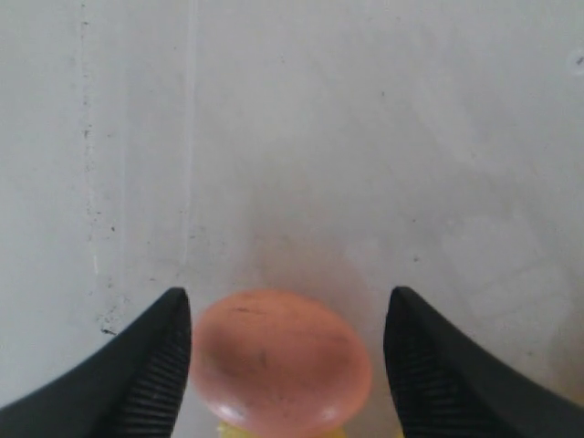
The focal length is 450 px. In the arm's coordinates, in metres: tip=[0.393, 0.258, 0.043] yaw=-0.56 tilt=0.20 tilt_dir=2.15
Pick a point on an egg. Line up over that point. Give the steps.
Egg: pixel (278, 360)
Where the gripper would land: (295, 298)
Error right in the picture ≈ -0.001 m
Error up in the picture ≈ -0.013 m
Picture right, in the arm's axes = (cos(yaw), sin(yaw)) = (cos(-0.56), sin(-0.56)) = (0.847, -0.531)
Picture up, in the arm's axes = (-sin(yaw), cos(yaw)) = (0.531, 0.847)
Move = error right × picture right + error up × picture up = -0.001 × (0.847, -0.531) + (-0.013) × (0.531, 0.847) = (-0.008, -0.010) m
Goal = tip + move = (0.393, 0.258) + (-0.008, -0.010) = (0.385, 0.248) m
Length of the move = √((-0.008)² + (-0.010)²) = 0.013 m
Lined up before the move (within 0.02 m)? 0.013 < 0.02, so yes
